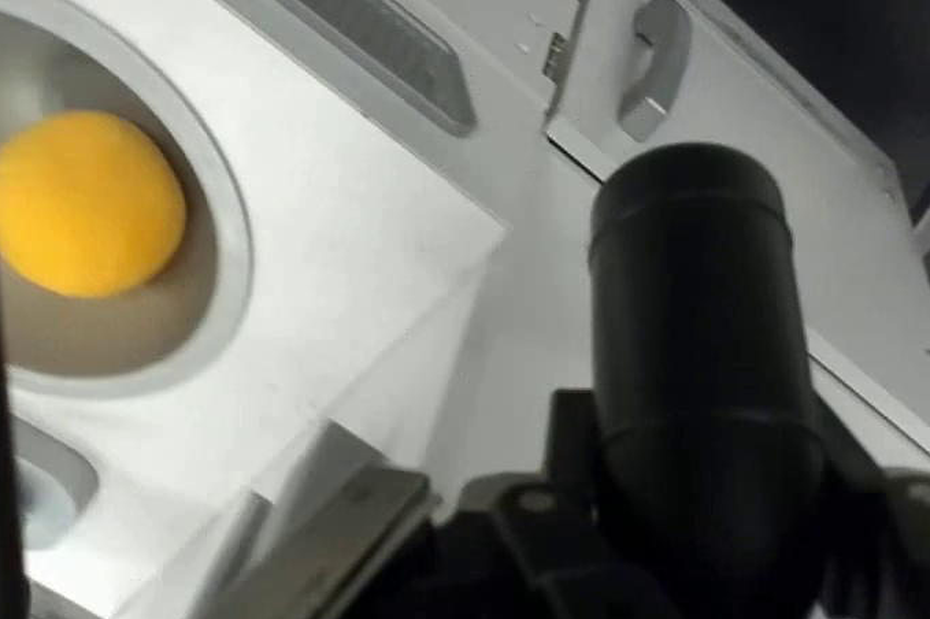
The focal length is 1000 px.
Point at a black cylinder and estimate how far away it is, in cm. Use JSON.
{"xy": [711, 455], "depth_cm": 13.9}
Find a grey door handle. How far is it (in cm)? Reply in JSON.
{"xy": [662, 19], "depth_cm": 45.6}
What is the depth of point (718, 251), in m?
0.158
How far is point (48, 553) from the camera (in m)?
0.436
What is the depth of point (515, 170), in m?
0.327
